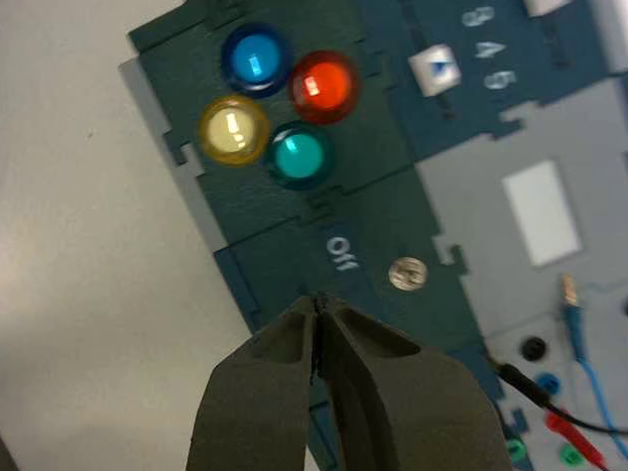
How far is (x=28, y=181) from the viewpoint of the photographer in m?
0.284

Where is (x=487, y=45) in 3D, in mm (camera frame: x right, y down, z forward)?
(78, -86, 199)

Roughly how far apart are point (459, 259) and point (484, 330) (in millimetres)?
41

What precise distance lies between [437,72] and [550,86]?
5.9 centimetres

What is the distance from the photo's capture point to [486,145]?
0.208 m

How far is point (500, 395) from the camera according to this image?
234 mm

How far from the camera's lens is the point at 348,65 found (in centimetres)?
19.4

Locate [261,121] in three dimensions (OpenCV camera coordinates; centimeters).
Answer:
(-2.5, -5.3, 19.8)

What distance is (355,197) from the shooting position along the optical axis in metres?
0.209

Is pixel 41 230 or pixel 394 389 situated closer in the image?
pixel 394 389

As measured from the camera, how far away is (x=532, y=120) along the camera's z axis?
207mm

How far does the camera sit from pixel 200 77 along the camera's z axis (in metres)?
0.195

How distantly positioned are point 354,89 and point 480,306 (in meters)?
0.125

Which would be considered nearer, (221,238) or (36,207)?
(221,238)

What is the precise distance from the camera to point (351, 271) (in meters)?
0.217

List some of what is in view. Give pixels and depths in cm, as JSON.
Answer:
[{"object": "bottom slider", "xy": [433, 71], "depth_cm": 18.6}]

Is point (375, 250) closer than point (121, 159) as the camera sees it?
Yes

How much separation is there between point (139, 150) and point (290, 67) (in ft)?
0.459
